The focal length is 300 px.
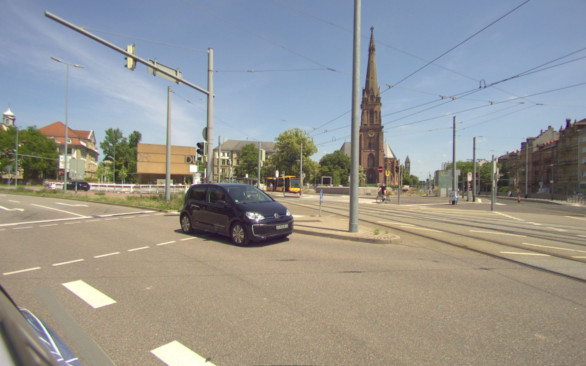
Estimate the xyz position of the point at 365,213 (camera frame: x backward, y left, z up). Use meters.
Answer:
(-16.25, -4.13, -1.61)

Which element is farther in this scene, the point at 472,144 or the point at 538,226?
the point at 472,144

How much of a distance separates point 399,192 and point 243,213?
65.1 ft

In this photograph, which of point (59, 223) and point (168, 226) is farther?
point (59, 223)

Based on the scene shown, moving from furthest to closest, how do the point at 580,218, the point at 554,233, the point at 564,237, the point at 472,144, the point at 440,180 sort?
the point at 440,180 → the point at 472,144 → the point at 580,218 → the point at 554,233 → the point at 564,237

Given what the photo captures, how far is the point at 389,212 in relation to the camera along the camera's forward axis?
17.0 m

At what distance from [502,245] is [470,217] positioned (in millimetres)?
8478

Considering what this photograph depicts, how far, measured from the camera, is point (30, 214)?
44.9 ft

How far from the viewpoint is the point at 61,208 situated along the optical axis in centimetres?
1653

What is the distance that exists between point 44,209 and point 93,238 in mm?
11319

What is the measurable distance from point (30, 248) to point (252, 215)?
5020mm

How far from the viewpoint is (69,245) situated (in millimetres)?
7213

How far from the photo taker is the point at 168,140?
18712 mm

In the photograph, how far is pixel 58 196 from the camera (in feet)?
85.1

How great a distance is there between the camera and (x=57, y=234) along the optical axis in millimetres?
8639

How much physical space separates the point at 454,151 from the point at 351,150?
75.5 feet

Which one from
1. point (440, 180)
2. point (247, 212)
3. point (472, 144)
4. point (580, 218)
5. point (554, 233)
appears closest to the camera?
point (247, 212)

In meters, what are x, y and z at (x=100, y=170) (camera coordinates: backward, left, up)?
(-59.19, 36.62, 2.13)

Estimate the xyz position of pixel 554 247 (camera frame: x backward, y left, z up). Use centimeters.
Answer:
(-705, -616, -147)

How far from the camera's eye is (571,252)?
6.48 metres

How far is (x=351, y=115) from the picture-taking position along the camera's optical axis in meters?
8.42

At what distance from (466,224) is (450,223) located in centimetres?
83

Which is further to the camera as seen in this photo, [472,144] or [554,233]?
[472,144]
